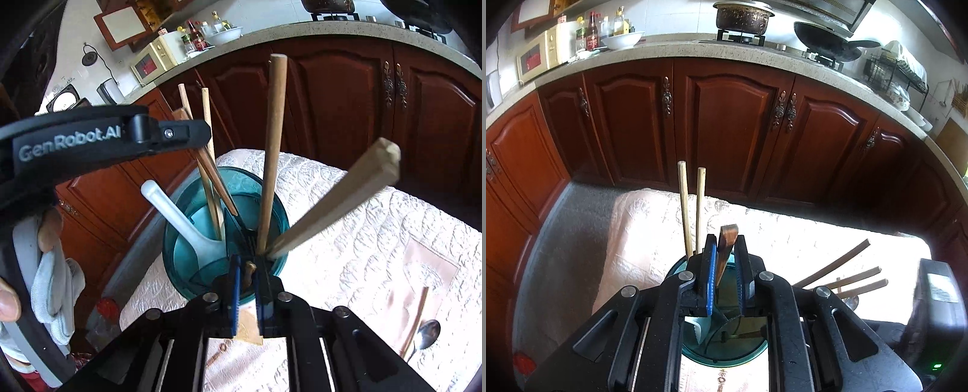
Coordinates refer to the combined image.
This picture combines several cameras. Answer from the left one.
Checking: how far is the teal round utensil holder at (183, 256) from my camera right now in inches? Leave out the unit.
7.0
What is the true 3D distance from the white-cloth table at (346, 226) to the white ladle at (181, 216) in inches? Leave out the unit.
8.0
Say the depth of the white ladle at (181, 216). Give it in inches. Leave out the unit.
6.1
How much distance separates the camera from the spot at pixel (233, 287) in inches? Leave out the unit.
3.5
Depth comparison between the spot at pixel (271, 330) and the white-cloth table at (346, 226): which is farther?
white-cloth table at (346, 226)
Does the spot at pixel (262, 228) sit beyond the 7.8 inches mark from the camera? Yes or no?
no
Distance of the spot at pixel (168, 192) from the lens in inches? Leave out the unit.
48.6
